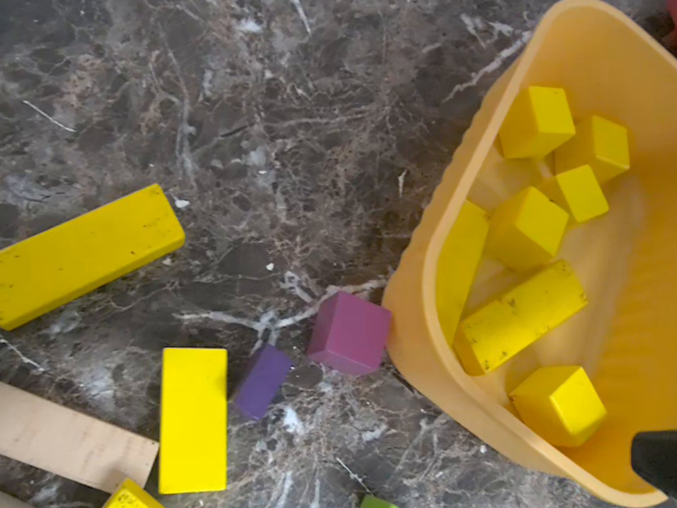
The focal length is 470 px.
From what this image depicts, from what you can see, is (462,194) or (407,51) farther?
(407,51)

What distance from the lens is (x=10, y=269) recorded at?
0.186 metres

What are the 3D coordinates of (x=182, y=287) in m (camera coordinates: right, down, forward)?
(-0.081, 0.016, 0.229)

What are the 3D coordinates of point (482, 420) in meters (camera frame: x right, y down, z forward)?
(0.067, 0.076, 0.230)

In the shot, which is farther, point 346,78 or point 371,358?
point 346,78

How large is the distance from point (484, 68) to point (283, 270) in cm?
21.0

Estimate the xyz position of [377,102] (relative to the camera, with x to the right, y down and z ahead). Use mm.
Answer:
(22, -88, 312)

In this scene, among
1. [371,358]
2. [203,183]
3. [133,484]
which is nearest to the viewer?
[133,484]

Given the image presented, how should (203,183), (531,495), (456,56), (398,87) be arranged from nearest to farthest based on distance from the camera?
1. (203,183)
2. (531,495)
3. (398,87)
4. (456,56)

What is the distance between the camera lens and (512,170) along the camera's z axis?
338 millimetres

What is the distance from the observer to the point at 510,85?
26.2cm

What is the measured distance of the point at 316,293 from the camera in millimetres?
259

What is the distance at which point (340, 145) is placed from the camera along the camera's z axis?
11.50 inches

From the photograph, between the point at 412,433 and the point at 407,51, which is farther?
the point at 407,51

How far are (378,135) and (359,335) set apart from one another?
131 mm

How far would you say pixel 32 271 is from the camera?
18.9 cm

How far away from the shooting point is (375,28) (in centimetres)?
32.9

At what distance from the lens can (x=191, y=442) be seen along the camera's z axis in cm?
19.7

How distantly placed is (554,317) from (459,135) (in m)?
0.124

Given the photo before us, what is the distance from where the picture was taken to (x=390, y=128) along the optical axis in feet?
1.021

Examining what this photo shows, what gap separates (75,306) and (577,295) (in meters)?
0.286

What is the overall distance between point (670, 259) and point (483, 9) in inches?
8.02

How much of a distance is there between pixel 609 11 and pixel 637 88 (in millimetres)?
53
